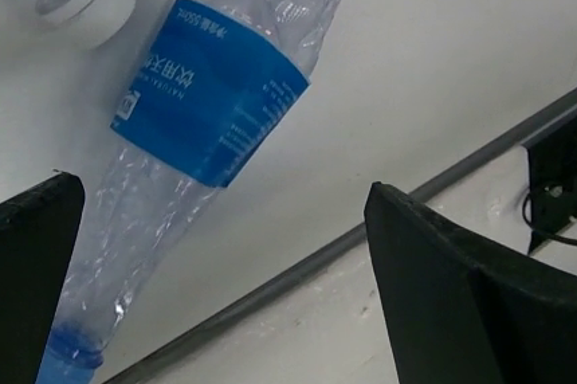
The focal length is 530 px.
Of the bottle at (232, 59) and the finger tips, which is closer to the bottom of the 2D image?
the finger tips

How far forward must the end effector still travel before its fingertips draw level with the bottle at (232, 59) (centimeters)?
7.2

